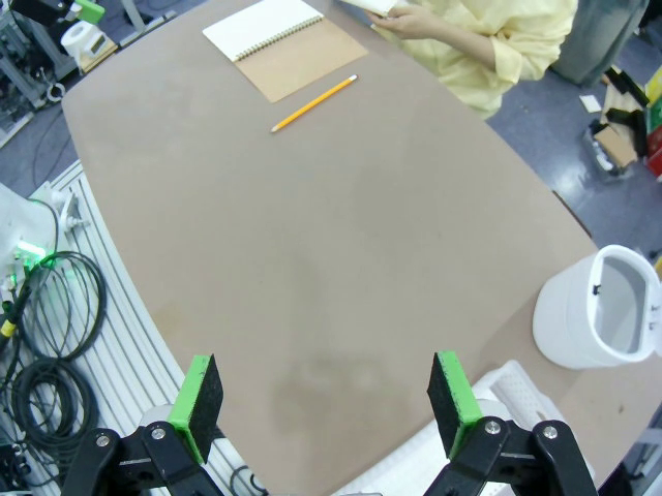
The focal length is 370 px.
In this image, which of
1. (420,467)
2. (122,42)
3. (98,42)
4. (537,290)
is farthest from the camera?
(122,42)

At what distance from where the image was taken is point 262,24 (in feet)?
2.10

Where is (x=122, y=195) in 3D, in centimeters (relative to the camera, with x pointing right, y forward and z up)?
(-33.5, 53.5, 9.9)

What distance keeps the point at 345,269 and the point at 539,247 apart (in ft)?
0.95

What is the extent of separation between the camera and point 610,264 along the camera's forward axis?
0.38 metres

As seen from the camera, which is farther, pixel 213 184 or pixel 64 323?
pixel 64 323

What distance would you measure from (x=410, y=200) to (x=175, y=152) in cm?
37.5

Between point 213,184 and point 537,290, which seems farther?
point 213,184

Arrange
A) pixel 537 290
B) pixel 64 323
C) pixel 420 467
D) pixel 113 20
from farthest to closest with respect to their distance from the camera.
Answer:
pixel 113 20 → pixel 64 323 → pixel 537 290 → pixel 420 467

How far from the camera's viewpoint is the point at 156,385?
0.58m

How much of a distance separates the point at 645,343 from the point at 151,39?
1.01m

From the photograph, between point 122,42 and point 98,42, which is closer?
point 98,42

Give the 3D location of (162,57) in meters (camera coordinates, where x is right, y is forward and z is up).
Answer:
(-0.339, 0.630, 0.404)

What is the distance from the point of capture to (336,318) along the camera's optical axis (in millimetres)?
473

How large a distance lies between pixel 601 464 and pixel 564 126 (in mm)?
1800

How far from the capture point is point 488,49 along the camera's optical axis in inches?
22.78

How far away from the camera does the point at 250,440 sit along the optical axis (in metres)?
0.43

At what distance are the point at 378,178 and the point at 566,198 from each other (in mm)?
1431

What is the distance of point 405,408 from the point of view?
0.44 meters

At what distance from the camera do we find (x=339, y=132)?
1.824 feet

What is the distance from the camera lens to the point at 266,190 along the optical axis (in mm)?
529

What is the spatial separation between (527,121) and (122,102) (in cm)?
178.0

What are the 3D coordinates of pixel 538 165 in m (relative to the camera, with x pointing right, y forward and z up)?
(0.982, 1.559, 0.435)
